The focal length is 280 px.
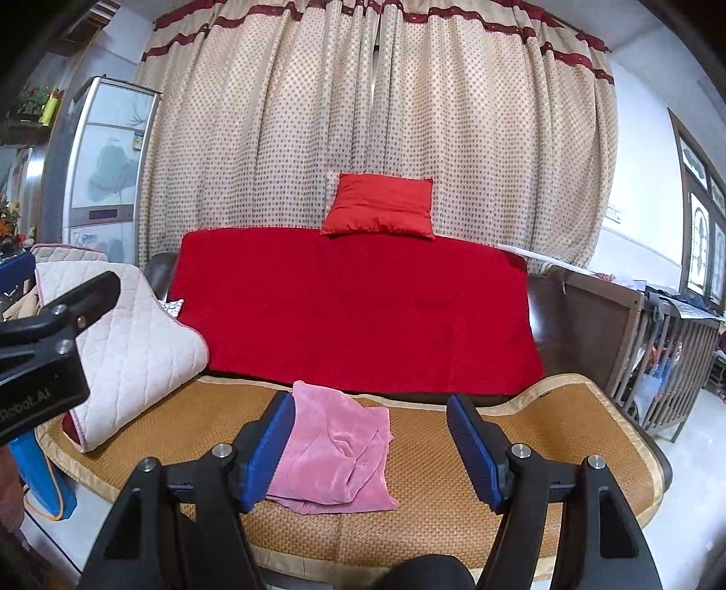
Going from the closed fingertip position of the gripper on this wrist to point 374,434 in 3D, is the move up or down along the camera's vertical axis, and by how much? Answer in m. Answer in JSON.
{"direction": "down", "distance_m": 0.195}

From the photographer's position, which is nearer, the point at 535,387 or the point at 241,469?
the point at 241,469

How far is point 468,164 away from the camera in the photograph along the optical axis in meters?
1.092

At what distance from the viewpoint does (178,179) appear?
111.0cm

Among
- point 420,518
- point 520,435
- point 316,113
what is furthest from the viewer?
point 316,113

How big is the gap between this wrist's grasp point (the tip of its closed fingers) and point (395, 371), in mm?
761

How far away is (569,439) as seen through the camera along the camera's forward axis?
0.548 meters

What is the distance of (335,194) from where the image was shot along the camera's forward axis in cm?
119.9

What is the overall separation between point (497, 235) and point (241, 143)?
4.354 feet

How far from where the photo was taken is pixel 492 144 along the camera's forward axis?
1.026m

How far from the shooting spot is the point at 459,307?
36.48 inches

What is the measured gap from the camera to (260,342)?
90.9 centimetres

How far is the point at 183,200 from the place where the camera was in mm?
1154

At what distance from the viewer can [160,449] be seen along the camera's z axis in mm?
464

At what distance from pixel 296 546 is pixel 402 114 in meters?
1.599

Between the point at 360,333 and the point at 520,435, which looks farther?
the point at 360,333

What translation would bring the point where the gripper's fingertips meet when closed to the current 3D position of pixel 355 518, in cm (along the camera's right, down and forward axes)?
(-2.1, 32.2, 27.9)

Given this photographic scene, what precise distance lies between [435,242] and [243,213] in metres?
0.912

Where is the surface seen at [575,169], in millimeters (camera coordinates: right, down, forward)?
(1148, -827, 1053)

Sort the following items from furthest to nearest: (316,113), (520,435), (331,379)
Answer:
1. (316,113)
2. (331,379)
3. (520,435)

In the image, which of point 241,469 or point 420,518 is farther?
point 420,518

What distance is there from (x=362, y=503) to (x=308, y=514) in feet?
0.333

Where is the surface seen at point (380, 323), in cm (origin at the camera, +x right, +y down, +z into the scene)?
(4.3, 1.6, 92.6)

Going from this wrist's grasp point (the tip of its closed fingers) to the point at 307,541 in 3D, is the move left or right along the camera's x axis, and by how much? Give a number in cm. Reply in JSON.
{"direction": "left", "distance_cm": 10.5}

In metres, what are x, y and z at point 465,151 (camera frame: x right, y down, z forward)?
(0.458, -0.781, 1.076)

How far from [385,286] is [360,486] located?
0.665 m

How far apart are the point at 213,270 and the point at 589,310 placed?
1539 millimetres
